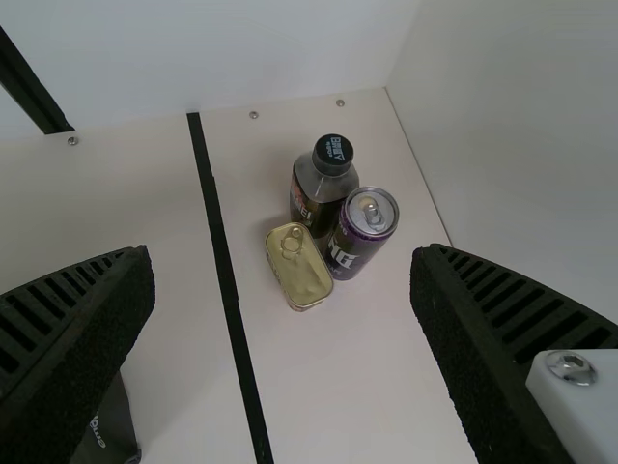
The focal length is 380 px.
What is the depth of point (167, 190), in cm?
51.3
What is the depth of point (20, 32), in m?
0.393
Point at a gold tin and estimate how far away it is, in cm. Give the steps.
Position in the image: (300, 268)
Edge pixels: (279, 226), (316, 303)
Size in pixels = sqrt((316 - 279)^2 + (303 - 226)^2) = 85 px
Actual size ≈ 10.3 cm
Depth = focal length * actual size / size in pixels = 380 * 10.3 / 85 = 46.0 cm
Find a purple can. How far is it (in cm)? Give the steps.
Position in the image: (359, 237)
Edge pixels: (339, 215), (378, 250)
Size in pixels = sqrt((378 - 339)^2 + (250 - 215)^2) = 52 px
Actual size ≈ 5.4 cm
Depth = focal length * actual size / size in pixels = 380 * 5.4 / 52 = 39.5 cm
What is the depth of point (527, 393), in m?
0.063
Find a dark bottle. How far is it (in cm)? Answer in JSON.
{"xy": [317, 198], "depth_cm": 40.5}
